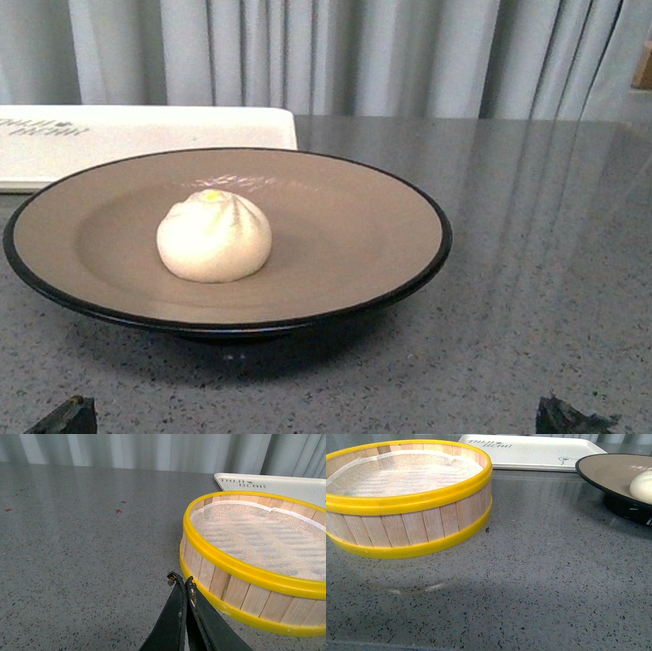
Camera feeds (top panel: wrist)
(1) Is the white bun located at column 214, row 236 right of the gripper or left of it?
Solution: left
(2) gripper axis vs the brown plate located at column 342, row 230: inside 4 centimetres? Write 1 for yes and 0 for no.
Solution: 0
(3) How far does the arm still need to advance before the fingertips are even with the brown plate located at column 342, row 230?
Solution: 21.7 centimetres
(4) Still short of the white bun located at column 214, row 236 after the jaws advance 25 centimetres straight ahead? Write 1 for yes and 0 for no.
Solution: 0
